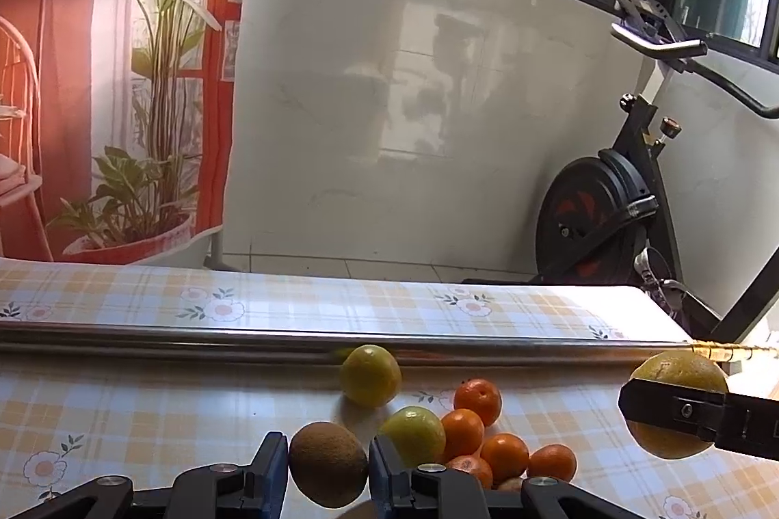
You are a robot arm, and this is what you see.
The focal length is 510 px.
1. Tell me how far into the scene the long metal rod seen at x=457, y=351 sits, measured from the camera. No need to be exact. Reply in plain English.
Looking through the camera, the long metal rod seen at x=457, y=351 is about 44 centimetres away.
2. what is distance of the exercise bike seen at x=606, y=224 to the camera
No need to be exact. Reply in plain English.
From the lens, the exercise bike seen at x=606, y=224 is about 116 centimetres away.
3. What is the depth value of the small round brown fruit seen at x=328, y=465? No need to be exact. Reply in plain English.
The small round brown fruit seen at x=328, y=465 appears at a camera distance of 14 centimetres.
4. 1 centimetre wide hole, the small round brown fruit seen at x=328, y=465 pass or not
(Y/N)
N
